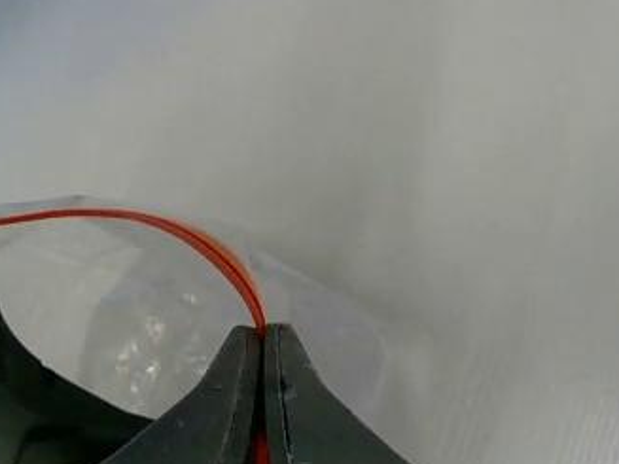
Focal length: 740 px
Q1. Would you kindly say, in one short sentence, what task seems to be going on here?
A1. The gripper seems to be handling a clear plastic bag by its orange-red edge.

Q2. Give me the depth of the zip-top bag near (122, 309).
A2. 365 mm

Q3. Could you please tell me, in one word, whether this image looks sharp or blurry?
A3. Blurry

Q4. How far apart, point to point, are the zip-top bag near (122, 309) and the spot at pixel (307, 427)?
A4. 289 mm

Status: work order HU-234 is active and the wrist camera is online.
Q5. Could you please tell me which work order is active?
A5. The active work order is HU-234.

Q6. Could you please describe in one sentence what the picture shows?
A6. Dark gripper fingers pinch an orange-red strip along the edge of what looks like a clear plastic bag, above a plain pale grey surface.

